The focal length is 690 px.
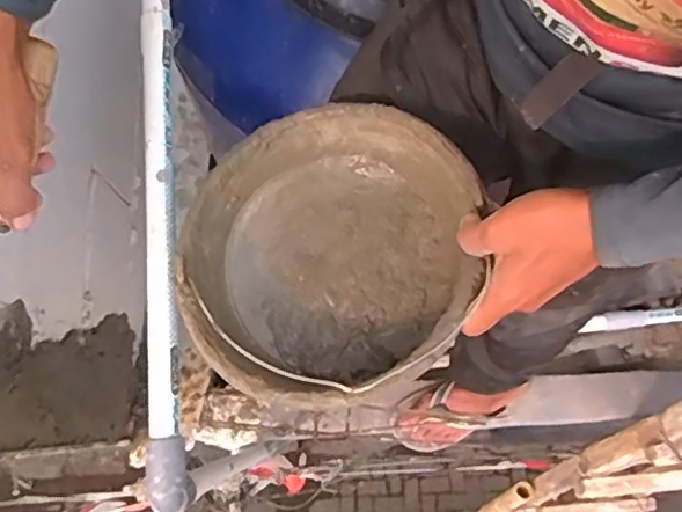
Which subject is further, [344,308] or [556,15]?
[344,308]

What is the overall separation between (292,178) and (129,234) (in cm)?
63.7

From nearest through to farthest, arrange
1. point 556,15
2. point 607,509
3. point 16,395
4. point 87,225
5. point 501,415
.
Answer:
point 556,15
point 16,395
point 87,225
point 501,415
point 607,509

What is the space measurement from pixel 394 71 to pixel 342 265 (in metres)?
0.178

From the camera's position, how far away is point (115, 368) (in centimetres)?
106.6

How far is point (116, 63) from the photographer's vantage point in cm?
112.3

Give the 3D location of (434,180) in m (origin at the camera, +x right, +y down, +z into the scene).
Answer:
(0.079, -0.064, 0.582)

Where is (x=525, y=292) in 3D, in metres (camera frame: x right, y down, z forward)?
(0.124, 0.024, 0.463)

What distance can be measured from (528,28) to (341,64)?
302 mm

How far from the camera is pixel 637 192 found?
0.418 m

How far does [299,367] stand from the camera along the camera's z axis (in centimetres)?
58.7

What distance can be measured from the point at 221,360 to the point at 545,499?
160.4 centimetres

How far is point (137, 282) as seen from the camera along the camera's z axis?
3.899ft

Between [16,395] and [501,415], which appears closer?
[16,395]

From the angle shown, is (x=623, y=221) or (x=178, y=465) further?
(x=178, y=465)

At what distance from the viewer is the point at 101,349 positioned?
999mm

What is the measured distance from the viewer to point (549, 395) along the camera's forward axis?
132.4 centimetres

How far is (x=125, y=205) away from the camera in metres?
1.175

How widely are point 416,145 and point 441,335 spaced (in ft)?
0.564

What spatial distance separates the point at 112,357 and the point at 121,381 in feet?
0.222

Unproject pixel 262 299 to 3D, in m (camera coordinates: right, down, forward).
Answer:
(-0.069, 0.038, 0.601)

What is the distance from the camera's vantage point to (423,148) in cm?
57.1

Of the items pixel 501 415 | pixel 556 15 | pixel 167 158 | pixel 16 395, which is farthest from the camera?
pixel 501 415
